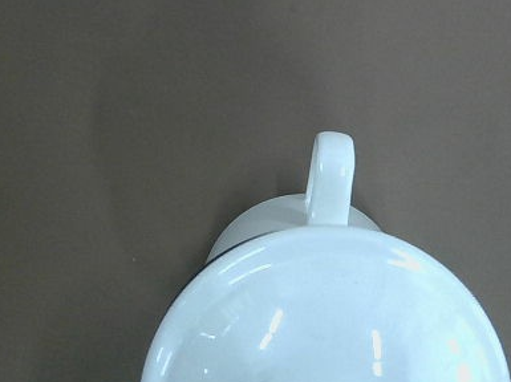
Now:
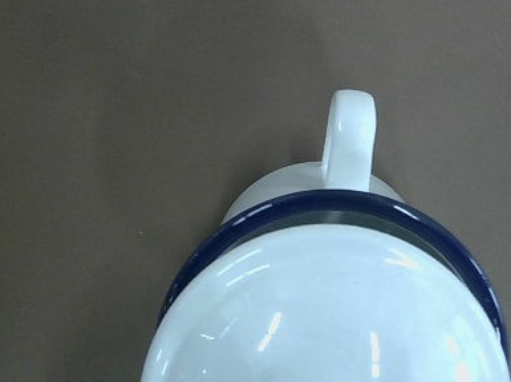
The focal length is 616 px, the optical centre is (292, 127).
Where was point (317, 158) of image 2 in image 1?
[302, 191]
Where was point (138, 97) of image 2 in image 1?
[134, 131]
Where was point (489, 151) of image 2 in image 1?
[462, 186]
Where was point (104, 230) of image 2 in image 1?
[98, 256]
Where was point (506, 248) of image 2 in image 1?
[478, 277]
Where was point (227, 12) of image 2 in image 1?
[219, 53]
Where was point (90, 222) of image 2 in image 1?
[86, 248]
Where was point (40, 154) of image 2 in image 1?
[39, 184]
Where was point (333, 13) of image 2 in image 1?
[318, 56]
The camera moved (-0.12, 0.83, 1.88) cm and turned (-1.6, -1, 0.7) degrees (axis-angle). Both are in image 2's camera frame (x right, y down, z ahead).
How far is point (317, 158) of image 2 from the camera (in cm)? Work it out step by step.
Match in image 1: (302, 191)
Lens distortion: small
Without the rotation = (302, 191) rotated by (1.6, 1, -0.7) degrees = (313, 173)
Shift in y = 173 - 158 = 15 px
Pixels from centre = 173 - 127 = 46 px
Depth = (focal length × move down - pixels from centre × move ahead) / shift = (616 × 0.83 - 46 × 1.88) / 15 = (511.28 - 86.48) / 15 = 424.8 / 15 = 28.3 cm
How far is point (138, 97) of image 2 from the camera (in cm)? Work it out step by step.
Match in image 1: (134, 131)
Lens distortion: small
Without the rotation = (134, 131) rotated by (1.6, 1, -0.7) degrees = (145, 116)
Shift in y = 116 - 97 = 19 px
Pixels from centre = 116 - 127 = -11 px
Depth = (focal length × move down - pixels from centre × move ahead) / shift = (616 × 0.83 - (-11) × 1.88) / 19 = (511.28 - (-20.68)) / 19 = 531.96 / 19 = 28.0 cm
